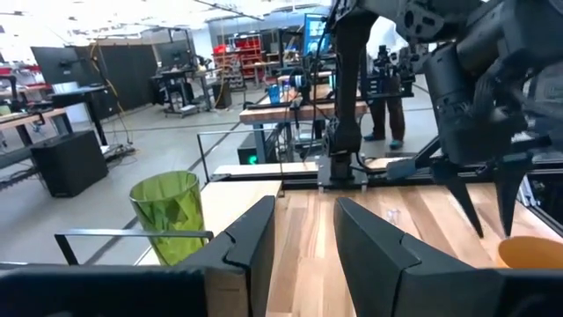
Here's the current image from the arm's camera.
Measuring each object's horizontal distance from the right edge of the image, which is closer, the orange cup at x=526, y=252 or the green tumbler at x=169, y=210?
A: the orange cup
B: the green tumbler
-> A
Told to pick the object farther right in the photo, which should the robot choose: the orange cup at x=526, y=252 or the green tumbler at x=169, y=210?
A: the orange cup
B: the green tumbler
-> A
